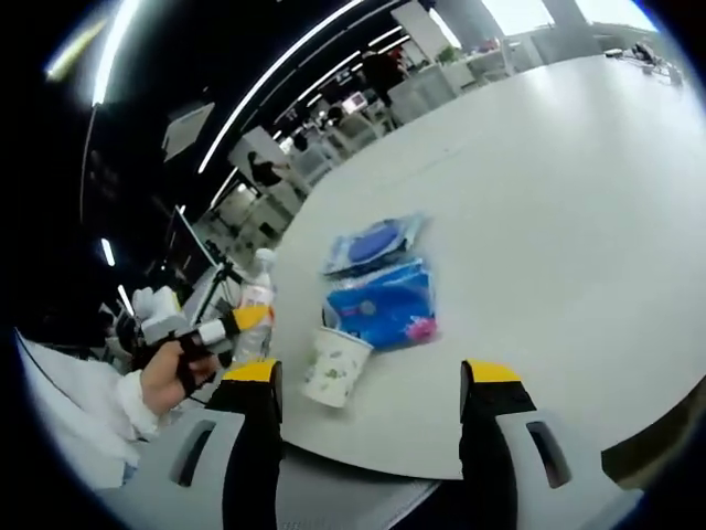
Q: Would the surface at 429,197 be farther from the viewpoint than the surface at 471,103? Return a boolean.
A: False
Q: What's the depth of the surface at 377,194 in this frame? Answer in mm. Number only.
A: 582
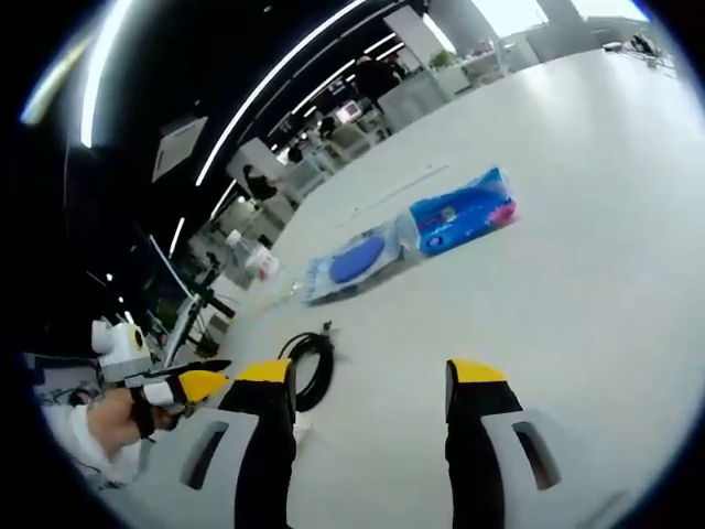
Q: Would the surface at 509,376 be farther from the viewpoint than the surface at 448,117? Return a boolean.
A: False
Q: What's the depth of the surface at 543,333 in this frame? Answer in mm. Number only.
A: 130
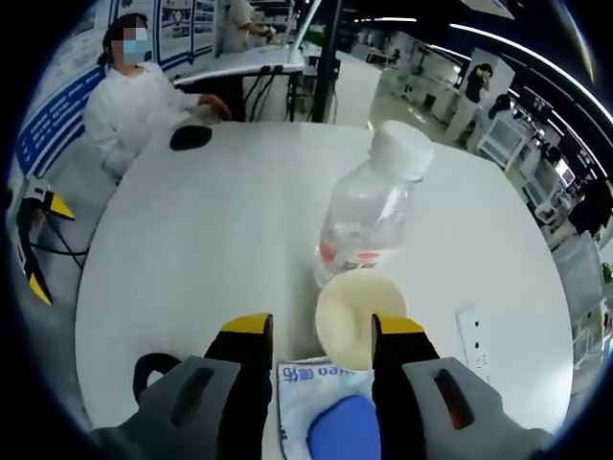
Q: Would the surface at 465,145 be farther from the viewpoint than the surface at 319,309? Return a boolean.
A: True
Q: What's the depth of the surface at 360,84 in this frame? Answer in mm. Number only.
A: 1442
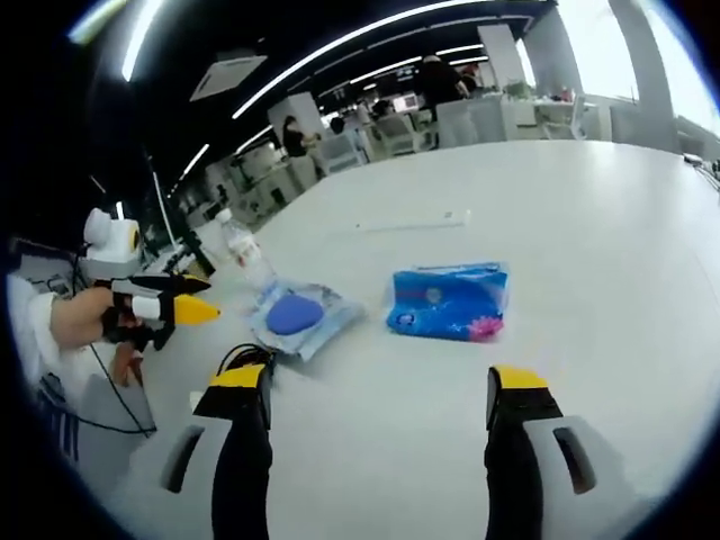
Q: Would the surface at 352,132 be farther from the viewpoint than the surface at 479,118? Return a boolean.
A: True
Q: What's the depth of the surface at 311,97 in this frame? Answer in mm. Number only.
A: 4092
